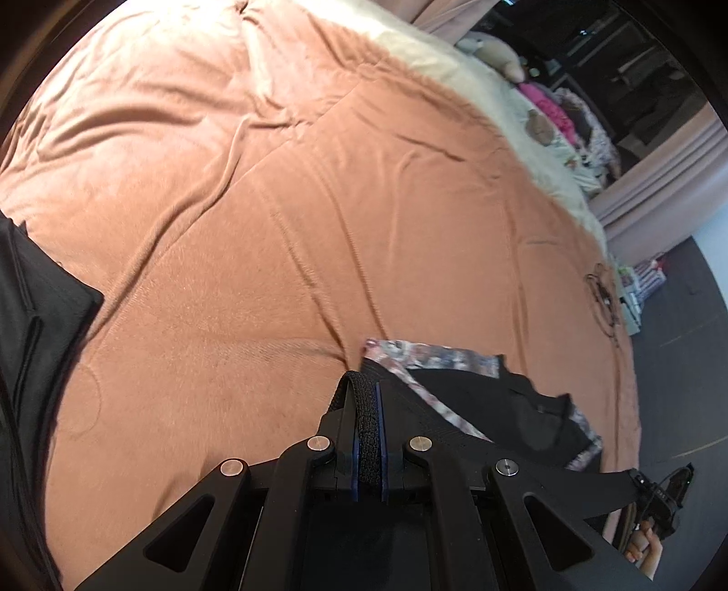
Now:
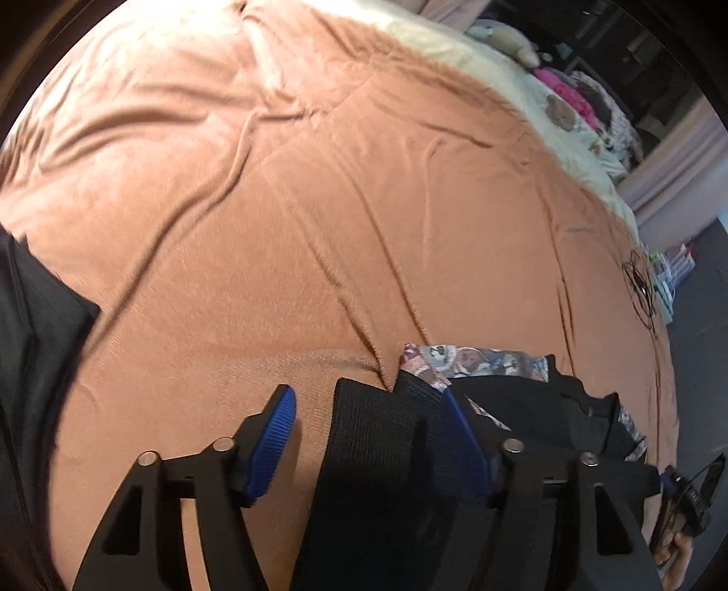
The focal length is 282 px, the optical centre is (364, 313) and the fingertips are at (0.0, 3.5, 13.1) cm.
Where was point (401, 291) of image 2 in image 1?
[366, 292]
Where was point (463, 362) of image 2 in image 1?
[417, 355]
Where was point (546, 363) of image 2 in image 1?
[495, 361]
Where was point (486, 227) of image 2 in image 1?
[449, 238]
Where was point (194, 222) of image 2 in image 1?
[190, 223]
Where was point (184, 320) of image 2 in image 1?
[181, 310]
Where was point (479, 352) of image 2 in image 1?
[431, 348]
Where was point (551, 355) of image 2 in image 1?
[501, 355]
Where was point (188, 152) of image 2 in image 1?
[183, 154]
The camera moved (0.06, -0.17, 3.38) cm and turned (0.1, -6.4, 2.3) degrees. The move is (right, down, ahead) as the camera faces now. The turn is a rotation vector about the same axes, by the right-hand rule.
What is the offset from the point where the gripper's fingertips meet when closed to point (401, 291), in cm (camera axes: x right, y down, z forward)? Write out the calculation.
Match in image 1: (366, 292)
Lens distortion: small
Corrected for the turn = (366, 292) rotated by (-0.1, 6.4, -2.3) degrees = (397, 292)
Shift in x = 397 - 401 = -4 px, too small to triangulate
Depth by eye ≈ 21.3 cm
Right of the camera = (x - centre x) * depth / focal length = (401 - 364) * 21.3 / 282 = 2.8 cm
Down from the camera = (y - centre y) * depth / focal length = (291 - 313) * 21.3 / 282 = -1.7 cm
Offset = (right, down, depth) - fingertips = (2.8, -1.7, 21.3) - (0.0, 3.5, 13.1) = (2.8, -5.2, 8.2) cm
Would the fingertips close on that exact spot? no
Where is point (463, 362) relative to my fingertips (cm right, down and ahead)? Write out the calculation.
Match in image 1: (417, 355)
Lens distortion: too large to triangulate
Depth by eye ≈ 18.7 cm
Right of the camera ≈ 6.9 cm
Down from the camera ≈ 3.4 cm
Offset = (right, down, depth) - fingertips = (6.9, 3.4, 18.7) - (0.0, 3.5, 13.1) = (6.9, -0.1, 5.6) cm
Would the fingertips close on that exact spot? no
